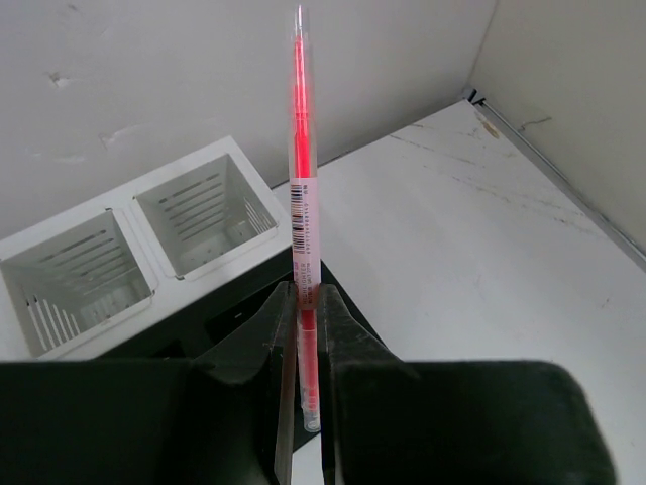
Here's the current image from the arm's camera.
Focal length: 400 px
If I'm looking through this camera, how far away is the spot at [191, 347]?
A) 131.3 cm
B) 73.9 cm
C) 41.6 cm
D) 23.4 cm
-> D)
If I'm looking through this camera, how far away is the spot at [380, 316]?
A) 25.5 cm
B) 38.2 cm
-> B)
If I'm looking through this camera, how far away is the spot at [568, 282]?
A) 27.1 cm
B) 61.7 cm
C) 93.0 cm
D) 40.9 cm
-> D)
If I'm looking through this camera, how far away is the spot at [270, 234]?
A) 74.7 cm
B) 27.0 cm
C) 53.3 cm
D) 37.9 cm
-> B)
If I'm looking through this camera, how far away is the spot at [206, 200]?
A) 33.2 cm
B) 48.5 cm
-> A)
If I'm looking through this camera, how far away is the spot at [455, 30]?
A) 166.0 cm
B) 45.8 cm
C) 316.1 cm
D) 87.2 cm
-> B)
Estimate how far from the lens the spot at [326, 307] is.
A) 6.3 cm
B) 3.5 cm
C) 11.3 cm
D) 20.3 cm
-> C)
